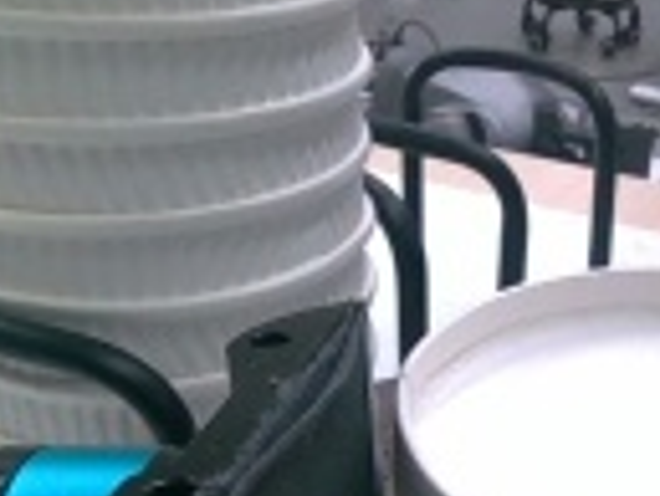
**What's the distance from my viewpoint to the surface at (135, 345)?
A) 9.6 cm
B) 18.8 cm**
B)

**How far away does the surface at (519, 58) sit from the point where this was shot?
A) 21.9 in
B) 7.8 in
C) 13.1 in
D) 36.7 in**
C)

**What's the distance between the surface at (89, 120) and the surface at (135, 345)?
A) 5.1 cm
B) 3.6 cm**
B)

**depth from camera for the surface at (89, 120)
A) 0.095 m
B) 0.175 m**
B)

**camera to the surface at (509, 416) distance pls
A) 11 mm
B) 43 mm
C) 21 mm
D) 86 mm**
D)

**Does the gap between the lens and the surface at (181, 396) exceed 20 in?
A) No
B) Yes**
A)

